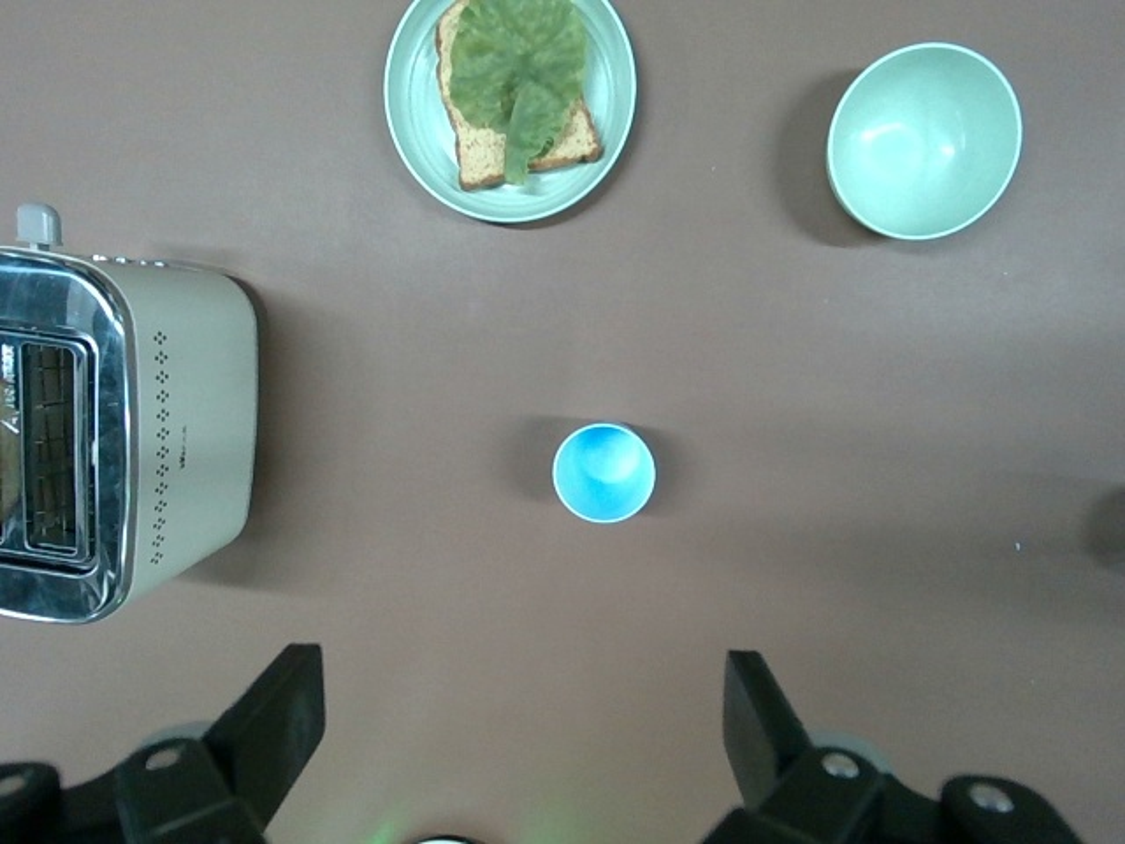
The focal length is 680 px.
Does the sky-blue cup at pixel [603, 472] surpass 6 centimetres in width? yep
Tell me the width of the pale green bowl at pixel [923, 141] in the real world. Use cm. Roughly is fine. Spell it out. thirteen centimetres
